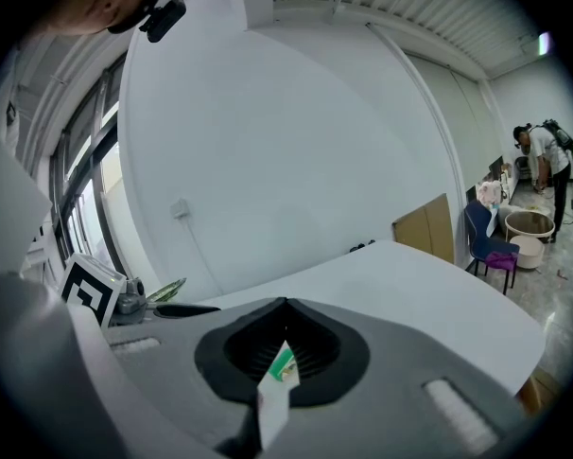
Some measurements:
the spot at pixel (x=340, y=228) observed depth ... 28.5 inches.
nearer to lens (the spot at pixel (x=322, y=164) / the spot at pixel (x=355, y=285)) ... The spot at pixel (x=355, y=285).
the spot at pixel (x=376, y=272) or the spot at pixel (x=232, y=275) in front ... The spot at pixel (x=376, y=272).
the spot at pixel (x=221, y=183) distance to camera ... 25.9 inches.
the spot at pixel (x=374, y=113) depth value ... 25.6 inches.
